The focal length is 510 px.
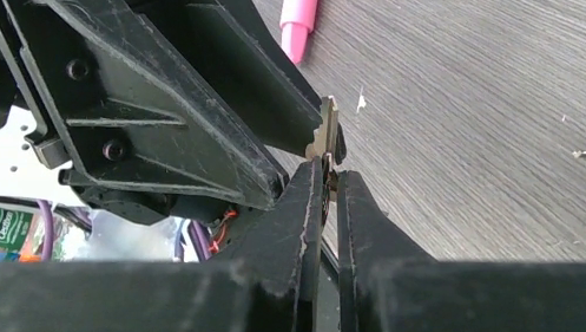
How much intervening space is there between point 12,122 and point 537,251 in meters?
0.382

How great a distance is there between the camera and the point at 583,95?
26.9 centimetres

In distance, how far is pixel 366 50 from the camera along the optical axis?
420 millimetres

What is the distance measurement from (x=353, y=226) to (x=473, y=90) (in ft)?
0.858

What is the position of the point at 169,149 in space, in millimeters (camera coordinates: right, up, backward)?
(-39, 6, -167)

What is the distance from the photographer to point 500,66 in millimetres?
315

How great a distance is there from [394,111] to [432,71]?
41 mm

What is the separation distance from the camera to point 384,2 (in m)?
0.415

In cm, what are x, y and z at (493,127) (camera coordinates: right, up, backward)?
(12.6, 2.4, -30.9)

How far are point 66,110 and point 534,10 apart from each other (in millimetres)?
276

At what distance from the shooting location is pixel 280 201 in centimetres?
11.4

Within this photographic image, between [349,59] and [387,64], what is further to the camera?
[349,59]

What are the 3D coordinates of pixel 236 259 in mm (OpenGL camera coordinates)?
(-9, -15, -84)

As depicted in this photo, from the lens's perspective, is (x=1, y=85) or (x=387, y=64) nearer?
(x=1, y=85)

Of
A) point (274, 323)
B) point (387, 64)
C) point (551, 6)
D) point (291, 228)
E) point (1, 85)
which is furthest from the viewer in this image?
point (387, 64)

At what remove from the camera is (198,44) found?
0.568 feet

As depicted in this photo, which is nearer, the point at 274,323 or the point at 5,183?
the point at 274,323

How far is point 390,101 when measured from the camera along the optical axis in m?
0.383

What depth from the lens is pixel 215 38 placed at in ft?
0.544

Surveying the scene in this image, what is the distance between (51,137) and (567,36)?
274 millimetres

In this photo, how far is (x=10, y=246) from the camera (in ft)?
2.576

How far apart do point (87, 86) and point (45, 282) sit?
146 mm

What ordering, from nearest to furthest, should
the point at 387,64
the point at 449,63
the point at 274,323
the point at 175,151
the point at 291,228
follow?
the point at 274,323 → the point at 291,228 → the point at 175,151 → the point at 449,63 → the point at 387,64
